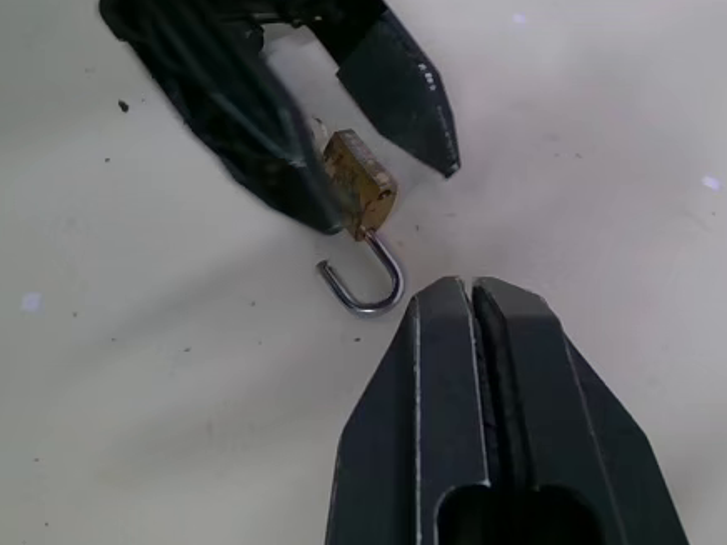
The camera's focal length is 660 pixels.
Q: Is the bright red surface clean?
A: The surface is off-white, not red, and has dark specks.
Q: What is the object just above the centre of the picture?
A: It is a brass padlock with its shackle open.
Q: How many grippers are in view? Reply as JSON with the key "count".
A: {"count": 2}
Q: what is distance of the padlock near column 359, row 187 to the camera
Answer in millimetres. No need to be exact. Format: JSON
A: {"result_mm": 183}
